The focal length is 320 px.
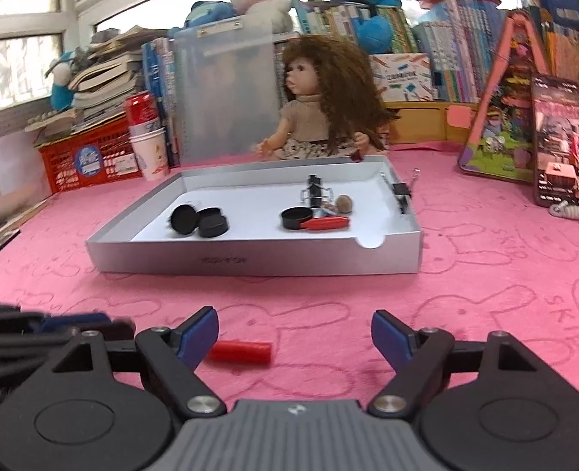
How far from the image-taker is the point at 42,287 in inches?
10.63

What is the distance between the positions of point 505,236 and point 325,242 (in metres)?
0.184

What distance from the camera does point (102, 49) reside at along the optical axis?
563 mm

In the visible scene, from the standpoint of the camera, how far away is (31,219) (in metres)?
0.531

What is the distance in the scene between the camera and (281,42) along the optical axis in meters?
0.551

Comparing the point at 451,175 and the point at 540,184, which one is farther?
the point at 451,175

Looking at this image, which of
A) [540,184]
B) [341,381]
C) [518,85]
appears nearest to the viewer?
[341,381]

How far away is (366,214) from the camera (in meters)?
0.324

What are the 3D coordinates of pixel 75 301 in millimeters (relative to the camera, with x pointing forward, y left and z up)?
(245, 199, -61)

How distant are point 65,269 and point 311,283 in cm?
28.4

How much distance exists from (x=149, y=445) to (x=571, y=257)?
32.0 cm

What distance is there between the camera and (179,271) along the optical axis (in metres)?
0.261

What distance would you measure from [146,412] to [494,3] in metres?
0.809

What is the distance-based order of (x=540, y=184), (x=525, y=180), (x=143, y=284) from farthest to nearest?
(x=525, y=180) → (x=540, y=184) → (x=143, y=284)

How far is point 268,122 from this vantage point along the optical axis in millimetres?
609

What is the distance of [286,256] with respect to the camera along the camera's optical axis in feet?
0.770

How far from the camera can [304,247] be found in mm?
229

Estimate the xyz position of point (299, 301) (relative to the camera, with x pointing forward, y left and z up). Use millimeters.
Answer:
(221, -7, -46)

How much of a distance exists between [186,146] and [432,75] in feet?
1.747

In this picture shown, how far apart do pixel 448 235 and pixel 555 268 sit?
0.109 m

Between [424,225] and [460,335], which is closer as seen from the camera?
[460,335]

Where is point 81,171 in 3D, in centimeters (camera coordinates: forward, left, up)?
(69.6, 54.4, 16.7)

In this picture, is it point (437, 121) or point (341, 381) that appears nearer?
point (341, 381)
